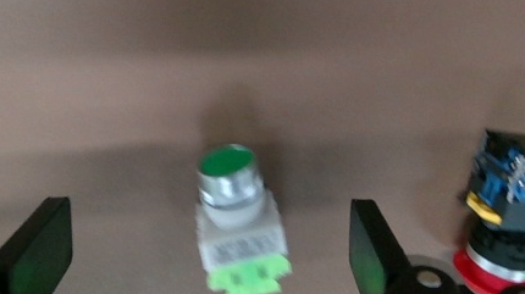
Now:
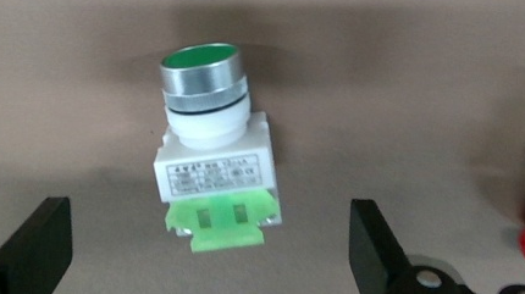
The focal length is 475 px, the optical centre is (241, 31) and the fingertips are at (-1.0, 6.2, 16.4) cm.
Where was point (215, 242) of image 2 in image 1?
[244, 293]
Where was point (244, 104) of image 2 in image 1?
[262, 196]
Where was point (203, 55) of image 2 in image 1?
[229, 162]
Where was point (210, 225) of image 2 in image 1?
[240, 282]
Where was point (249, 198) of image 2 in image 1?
[269, 261]
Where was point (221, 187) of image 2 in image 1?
[248, 256]
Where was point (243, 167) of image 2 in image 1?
[263, 240]
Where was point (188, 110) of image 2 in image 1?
[222, 205]
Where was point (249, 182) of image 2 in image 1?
[268, 250]
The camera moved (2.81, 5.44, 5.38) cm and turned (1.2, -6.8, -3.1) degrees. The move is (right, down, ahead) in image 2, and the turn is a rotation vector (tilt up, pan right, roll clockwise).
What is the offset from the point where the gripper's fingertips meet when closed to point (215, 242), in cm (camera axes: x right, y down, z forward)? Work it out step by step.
Match in image 1: (244, 293)
Lens distortion: small
Corrected for the turn = (244, 293) rotated by (-1.2, 6.8, 3.1) degrees = (286, 309)
Disparity in x = 286 - 215 = 71 px
Pixels from centre = 286 - 241 = 45 px
Depth = (focal length × move right - pixels from centre × move ahead) / disparity = (475 × 2.81 - 45 × 5.38) / 71 = (1334.75 - 242.1) / 71 = 1092.65 / 71 = 15.4 cm
Right of the camera = (x - centre x) × depth / focal length = (215 - 241) × 15.4 / 475 = -0.8 cm
Down from the camera = (y - centre y) × depth / focal length = (242 - 31) × 15.4 / 475 = 6.8 cm
From the fingertips = (right, down, depth) - fingertips = (-0.8, 6.8, 15.4) - (-1.0, 6.2, 16.4) = (0.2, 0.6, -1.0) cm
Is that point where the fingertips would close? yes
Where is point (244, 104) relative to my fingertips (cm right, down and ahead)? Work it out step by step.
Match in image 1: (262, 196)
Lens distortion: small
Corrected for the turn = (262, 196) rotated by (-1.2, 6.8, 3.1) degrees = (310, 212)
Disparity in y = 212 - 104 = 108 px
Pixels from centre = 212 - 31 = 181 px
Depth = (focal length × move down - pixels from centre × move ahead) / disparity = (475 × 5.44 - 181 × 5.38) / 108 = (2584 - 973.78) / 108 = 1610.22 / 108 = 14.9 cm
Right of the camera = (x - centre x) × depth / focal length = (244 - 241) × 14.9 / 475 = 0.1 cm
Down from the camera = (y - centre y) × depth / focal length = (104 - 31) × 14.9 / 475 = 2.3 cm
From the fingertips = (right, down, depth) - fingertips = (0.1, 2.3, 14.9) - (-1.0, 6.2, 16.4) = (1.1, -3.9, -1.5) cm
Is that point where the fingertips would close? no
